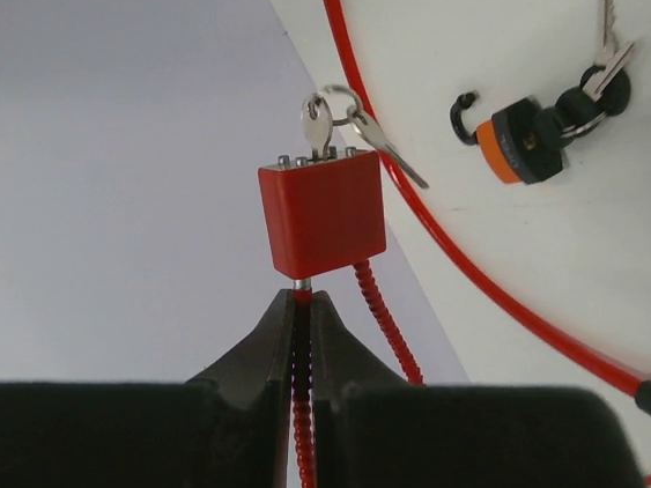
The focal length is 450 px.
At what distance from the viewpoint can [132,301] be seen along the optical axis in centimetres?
52.2

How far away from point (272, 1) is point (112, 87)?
214 mm

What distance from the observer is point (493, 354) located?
50.2cm

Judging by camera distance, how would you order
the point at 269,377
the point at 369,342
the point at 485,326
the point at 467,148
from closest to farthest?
the point at 269,377 → the point at 467,148 → the point at 485,326 → the point at 369,342

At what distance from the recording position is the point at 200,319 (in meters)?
0.54

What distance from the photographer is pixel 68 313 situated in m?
0.51

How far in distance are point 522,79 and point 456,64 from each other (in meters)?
0.06

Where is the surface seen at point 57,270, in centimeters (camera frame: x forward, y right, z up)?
(50.2, -30.7, -3.0)

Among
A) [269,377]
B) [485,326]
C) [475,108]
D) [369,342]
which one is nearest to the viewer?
[269,377]

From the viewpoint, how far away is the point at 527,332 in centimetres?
40.1

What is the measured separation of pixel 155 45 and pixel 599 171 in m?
0.48

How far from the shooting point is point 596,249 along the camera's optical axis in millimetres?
268

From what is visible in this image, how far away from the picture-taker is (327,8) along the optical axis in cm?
39.1

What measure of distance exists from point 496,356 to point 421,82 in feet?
1.03

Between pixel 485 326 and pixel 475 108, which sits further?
pixel 485 326

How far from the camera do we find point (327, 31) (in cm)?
44.1

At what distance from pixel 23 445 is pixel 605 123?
251 millimetres

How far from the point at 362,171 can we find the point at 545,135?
0.15m

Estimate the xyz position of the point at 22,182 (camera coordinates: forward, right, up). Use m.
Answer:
(0.490, -0.341, 0.070)

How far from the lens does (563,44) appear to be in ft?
0.70

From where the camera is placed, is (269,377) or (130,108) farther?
(130,108)

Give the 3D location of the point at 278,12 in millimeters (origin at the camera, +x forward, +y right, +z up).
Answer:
(534, -57, 280)
